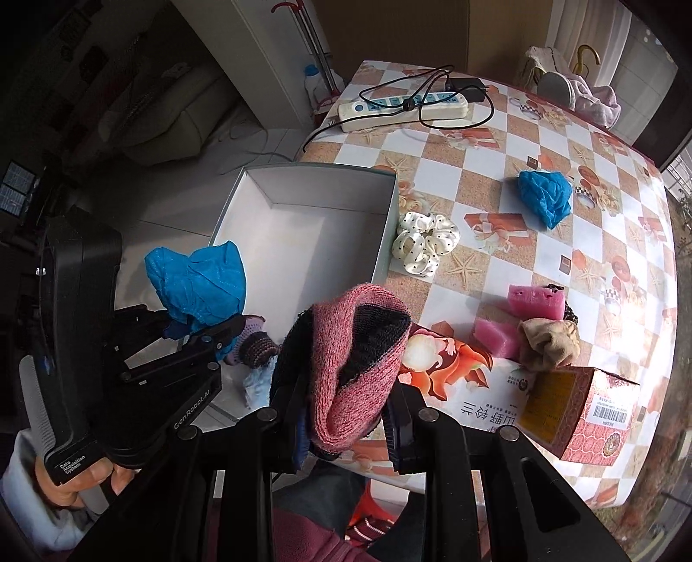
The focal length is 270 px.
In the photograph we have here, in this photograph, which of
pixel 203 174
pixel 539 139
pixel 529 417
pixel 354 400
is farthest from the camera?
pixel 203 174

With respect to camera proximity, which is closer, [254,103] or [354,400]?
[354,400]

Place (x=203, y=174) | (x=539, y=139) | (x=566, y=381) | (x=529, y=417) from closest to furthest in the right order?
(x=566, y=381) → (x=529, y=417) → (x=539, y=139) → (x=203, y=174)

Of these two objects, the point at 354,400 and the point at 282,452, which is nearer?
the point at 282,452

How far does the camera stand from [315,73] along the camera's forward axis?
3.052 ft

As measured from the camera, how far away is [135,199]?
140.8cm

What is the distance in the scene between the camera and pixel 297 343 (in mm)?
111

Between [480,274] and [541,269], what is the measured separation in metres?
0.096

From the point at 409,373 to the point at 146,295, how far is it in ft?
4.933

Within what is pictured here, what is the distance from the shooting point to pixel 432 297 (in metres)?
0.320

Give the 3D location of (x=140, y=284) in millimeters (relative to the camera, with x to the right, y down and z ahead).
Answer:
(-1210, -62, 1205)

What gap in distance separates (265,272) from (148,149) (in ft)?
5.005

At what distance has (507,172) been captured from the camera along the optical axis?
0.329 m

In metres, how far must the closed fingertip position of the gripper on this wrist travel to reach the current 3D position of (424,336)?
0.145

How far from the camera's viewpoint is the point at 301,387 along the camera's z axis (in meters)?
0.091

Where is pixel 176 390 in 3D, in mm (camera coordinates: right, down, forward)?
(-89, 49, 111)

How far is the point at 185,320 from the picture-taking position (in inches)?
6.60

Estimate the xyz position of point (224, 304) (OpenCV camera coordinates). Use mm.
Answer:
(-89, 7, 176)

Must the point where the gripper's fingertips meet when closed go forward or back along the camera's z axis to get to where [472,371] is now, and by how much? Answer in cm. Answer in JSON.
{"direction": "forward", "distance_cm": 10.4}

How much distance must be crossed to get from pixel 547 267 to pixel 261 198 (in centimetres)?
42.4

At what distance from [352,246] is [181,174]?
1.566 meters

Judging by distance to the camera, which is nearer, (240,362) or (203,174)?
(240,362)

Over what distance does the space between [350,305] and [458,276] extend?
258 mm

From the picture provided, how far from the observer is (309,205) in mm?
377

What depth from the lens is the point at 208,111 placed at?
1.003 metres

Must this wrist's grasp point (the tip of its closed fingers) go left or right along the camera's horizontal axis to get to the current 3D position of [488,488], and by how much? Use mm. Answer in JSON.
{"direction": "right", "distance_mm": 40}

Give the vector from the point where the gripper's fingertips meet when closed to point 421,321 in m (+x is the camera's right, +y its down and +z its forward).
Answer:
(0.088, -0.004, 0.188)
